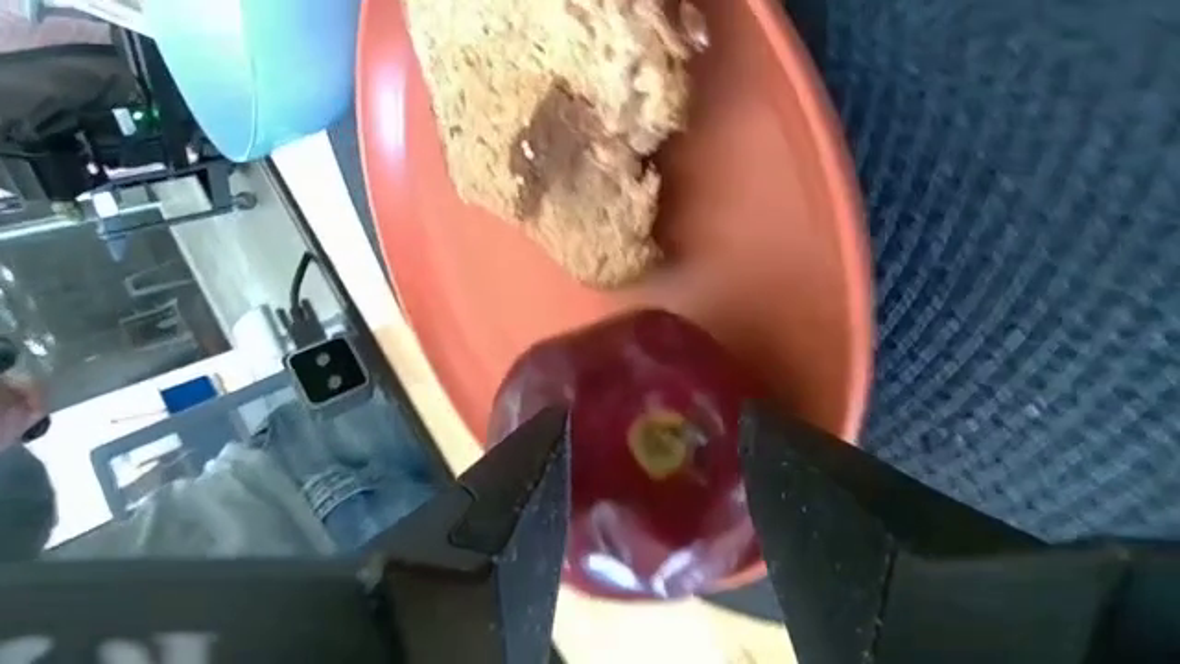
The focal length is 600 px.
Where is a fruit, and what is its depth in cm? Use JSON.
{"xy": [649, 399], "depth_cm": 11.9}
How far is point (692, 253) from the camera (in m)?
0.150
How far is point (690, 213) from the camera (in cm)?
14.4
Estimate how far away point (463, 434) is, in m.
0.349
